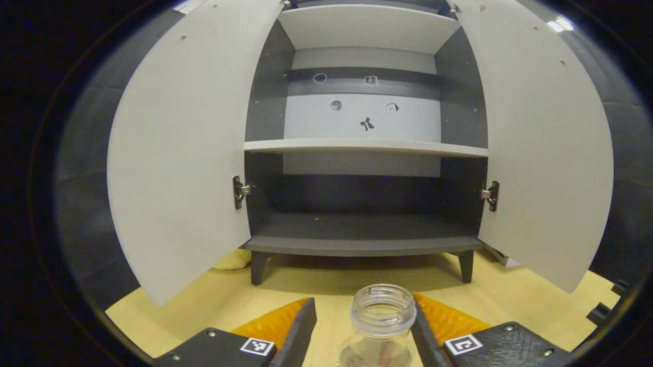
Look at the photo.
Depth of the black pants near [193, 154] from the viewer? black pants not visible
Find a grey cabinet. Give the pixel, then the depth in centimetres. [365, 231], 43.7 cm
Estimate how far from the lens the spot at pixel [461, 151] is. 30.0 cm
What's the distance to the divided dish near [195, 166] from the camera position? not found
